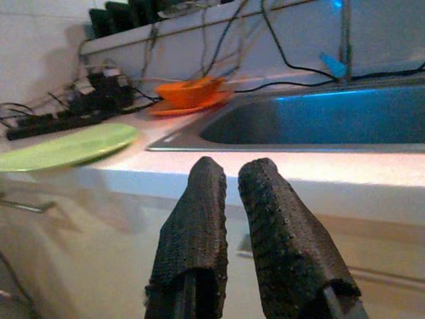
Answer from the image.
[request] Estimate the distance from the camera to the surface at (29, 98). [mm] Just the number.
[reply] 869
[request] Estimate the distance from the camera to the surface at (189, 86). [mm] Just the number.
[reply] 742
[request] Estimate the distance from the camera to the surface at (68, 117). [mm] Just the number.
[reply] 748
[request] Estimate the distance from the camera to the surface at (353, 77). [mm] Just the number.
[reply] 636
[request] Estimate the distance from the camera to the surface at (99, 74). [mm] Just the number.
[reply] 888
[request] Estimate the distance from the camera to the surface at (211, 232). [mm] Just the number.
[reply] 64
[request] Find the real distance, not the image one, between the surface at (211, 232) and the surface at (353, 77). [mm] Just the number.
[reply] 697
